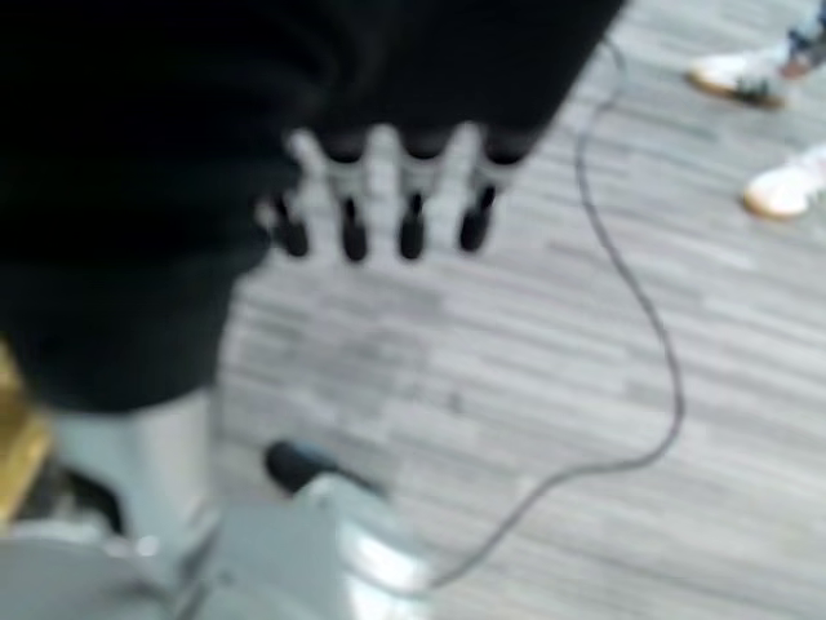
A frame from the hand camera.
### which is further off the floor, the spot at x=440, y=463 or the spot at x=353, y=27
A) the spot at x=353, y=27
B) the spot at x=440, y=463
A)

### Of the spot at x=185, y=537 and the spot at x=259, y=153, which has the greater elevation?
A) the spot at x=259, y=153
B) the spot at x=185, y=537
A)

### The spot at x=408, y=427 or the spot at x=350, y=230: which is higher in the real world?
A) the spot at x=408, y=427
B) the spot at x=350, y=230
B)

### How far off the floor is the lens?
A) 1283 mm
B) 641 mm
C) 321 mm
B)

